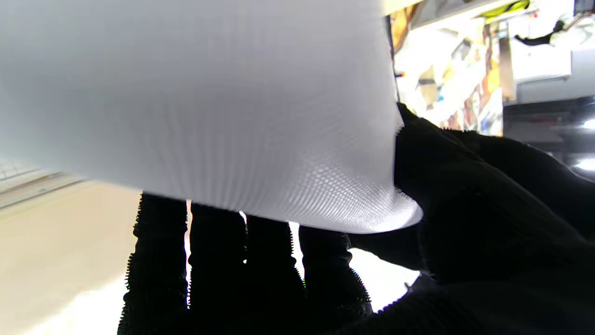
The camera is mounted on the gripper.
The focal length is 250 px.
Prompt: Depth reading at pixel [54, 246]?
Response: Depth: 37.0 cm.

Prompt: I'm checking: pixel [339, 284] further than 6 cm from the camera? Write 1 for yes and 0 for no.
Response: 1

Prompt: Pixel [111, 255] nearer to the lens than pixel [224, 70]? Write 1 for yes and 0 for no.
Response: 0

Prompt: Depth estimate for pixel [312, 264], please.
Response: About 9.7 cm.

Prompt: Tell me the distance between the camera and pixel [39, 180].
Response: Somewhere near 37.1 cm.

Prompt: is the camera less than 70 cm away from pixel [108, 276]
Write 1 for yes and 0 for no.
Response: 1

